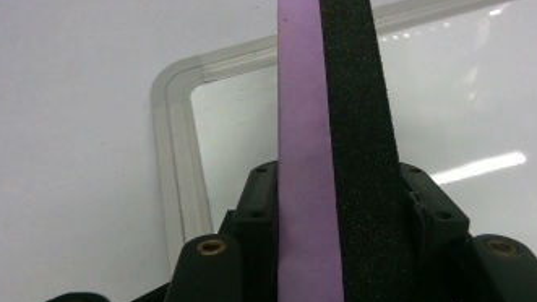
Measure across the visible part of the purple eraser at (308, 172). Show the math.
Physical size ~ 1.1 cm
Edge pixels: (279, 174), (333, 171)
Size in pixels = sqrt((333 - 279)**2 + (174 - 171)**2) = 54 px
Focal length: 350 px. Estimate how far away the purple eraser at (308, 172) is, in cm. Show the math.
Distance from the camera = focal length * physical size / size in pixels = 350 * 1.1 / 54 = 7.1 cm
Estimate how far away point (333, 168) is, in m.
0.074
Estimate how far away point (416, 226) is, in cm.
6.7
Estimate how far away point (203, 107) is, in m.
0.156
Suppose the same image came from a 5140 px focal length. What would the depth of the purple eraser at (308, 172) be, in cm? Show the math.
Distance from the camera = focal length * physical size / size in pixels = 5140 * 1.1 / 54 = 104.7 cm
